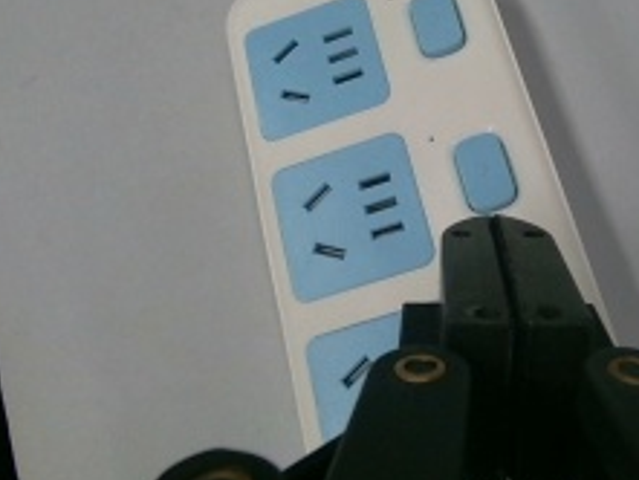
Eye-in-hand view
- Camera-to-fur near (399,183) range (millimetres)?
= No fur visible.
- How much distance separates the camera from the spot at (397,310) (millimetres)?
= 136
- How much distance lies between the spot at (608,417) and the spot at (160,273), point to point (millimetres)?
= 155
